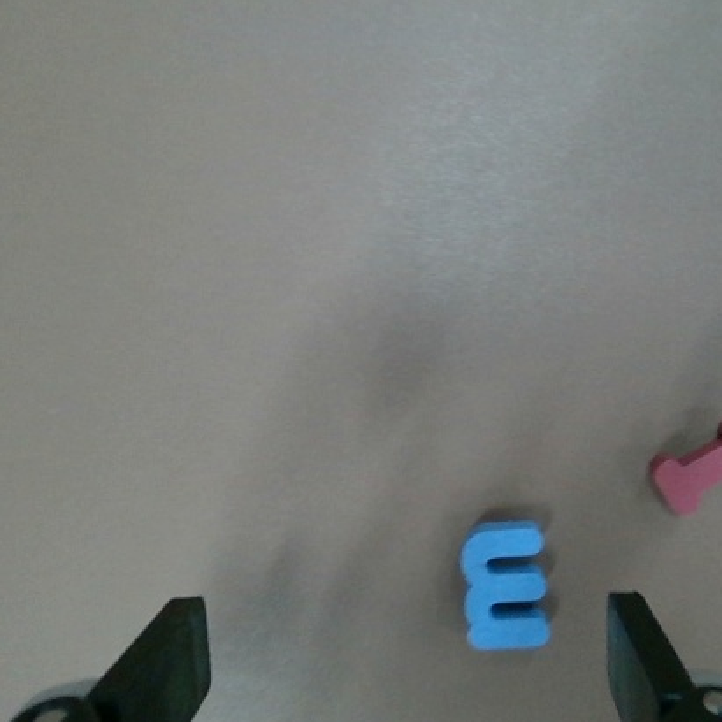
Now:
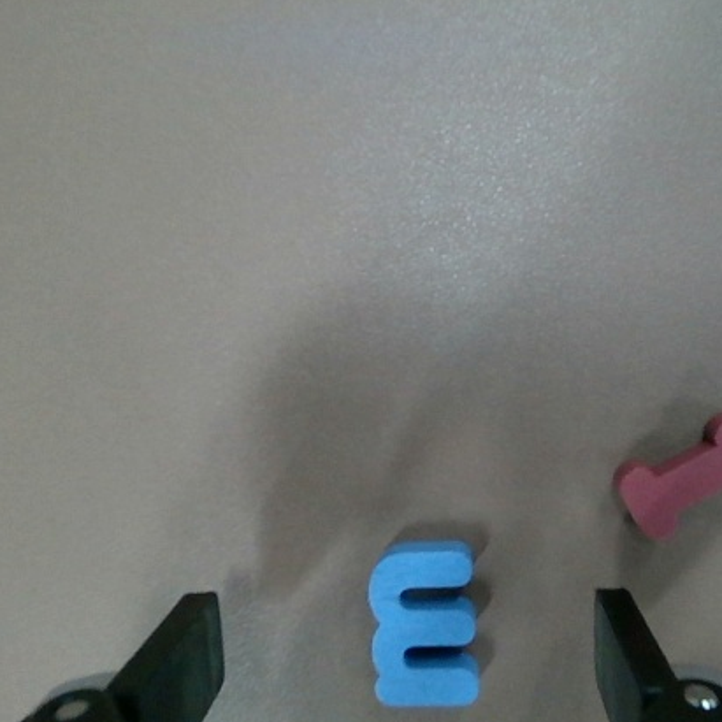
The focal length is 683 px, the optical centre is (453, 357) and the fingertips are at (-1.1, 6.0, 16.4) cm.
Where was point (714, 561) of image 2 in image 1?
out of view
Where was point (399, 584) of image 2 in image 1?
[486, 554]
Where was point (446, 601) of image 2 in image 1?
[521, 567]
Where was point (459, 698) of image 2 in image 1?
[533, 641]
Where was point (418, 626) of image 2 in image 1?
[501, 586]
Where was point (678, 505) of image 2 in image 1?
[700, 487]
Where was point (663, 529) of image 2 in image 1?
[688, 507]
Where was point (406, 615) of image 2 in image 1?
[491, 579]
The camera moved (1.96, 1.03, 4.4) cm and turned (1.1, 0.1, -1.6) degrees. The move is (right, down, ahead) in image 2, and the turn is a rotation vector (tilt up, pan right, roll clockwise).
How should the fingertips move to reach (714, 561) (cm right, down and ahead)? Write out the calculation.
In image 1: out of view, so can't triangulate
Depth: about 15.7 cm
Right of the camera = (x - centre x) * depth / focal length = (714 - 453) * 15.7 / 683 = 6.0 cm
Down from the camera = (y - centre y) * depth / focal length = (561 - 357) * 15.7 / 683 = 4.7 cm
Offset = (right, down, depth) - fingertips = (6.0, 4.7, 15.7) - (-1.1, 6.0, 16.4) = (7.1, -1.3, -0.7) cm
If I closed now, would that point be between the fingertips? no
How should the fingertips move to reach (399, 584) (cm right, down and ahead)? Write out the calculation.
In image 1: (486, 554)
Lens distortion: small
Without the rotation = (486, 554) rotated by (-1.1, -0.1, 1.6) degrees = (479, 569)
Parallax in x = 479 - 399 = 80 px
Pixels from centre = 479 - 453 = 26 px
Depth = (focal length * move right - pixels from centre * move ahead) / parallax = (683 * 1.96 - 26 * 4.4) / 80 = (1338.68 - 114.4) / 80 = 1224.28 / 80 = 15.3 cm
Right of the camera = (x - centre x) * depth / focal length = (399 - 453) * 15.3 / 683 = -1.2 cm
Down from the camera = (y - centre y) * depth / focal length = (584 - 357) * 15.3 / 683 = 5.1 cm
Offset = (right, down, depth) - fingertips = (-1.2, 5.1, 15.3) - (-1.1, 6.0, 16.4) = (-0.1, -0.9, -1.1) cm
If I closed now, would that point be between the fingertips? yes
